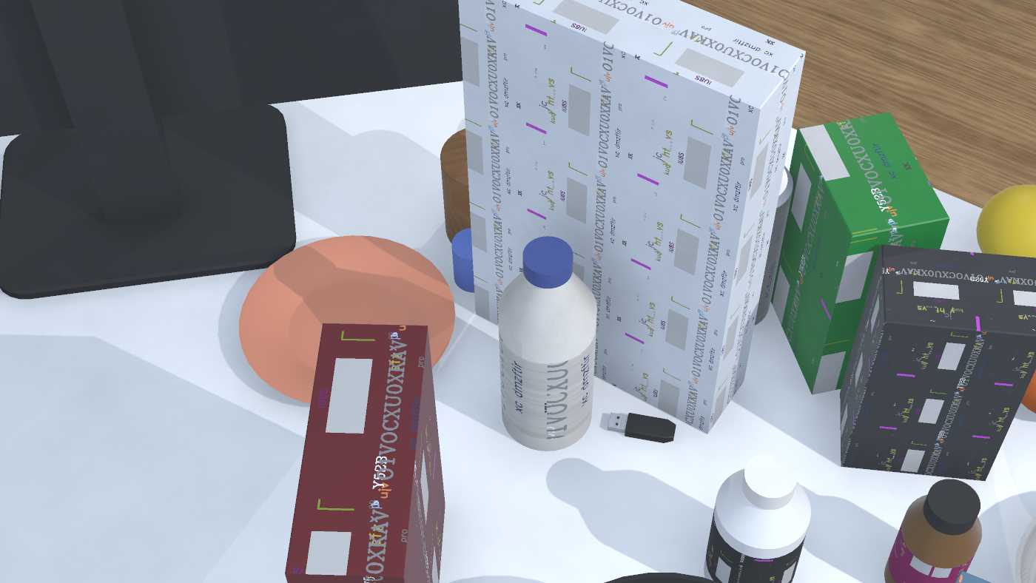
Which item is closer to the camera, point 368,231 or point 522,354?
point 522,354

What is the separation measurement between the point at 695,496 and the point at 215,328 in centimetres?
36.0

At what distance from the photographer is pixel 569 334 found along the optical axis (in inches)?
35.21

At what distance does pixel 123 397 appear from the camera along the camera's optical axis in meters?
1.02

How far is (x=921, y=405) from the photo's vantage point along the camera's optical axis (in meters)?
0.91

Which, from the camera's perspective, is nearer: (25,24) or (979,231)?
(25,24)

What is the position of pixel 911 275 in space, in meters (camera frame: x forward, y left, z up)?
(0.873, -0.233, 0.009)

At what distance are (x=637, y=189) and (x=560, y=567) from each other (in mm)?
250

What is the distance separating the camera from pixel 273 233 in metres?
1.10

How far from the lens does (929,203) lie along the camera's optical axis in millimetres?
897

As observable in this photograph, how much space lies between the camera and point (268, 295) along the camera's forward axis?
1056 millimetres

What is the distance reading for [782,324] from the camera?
1045 mm

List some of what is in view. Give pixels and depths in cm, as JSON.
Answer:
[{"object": "bottle", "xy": [758, 524], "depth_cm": 84.4}, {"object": "USB stick", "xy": [642, 427], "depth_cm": 98.8}]

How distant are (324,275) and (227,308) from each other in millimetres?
73

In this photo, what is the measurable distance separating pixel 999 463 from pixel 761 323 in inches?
7.35

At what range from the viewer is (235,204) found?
1.11 metres

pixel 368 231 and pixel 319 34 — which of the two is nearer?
pixel 319 34

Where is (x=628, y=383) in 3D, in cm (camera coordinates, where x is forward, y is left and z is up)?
(100.5, -7.5, -6.3)
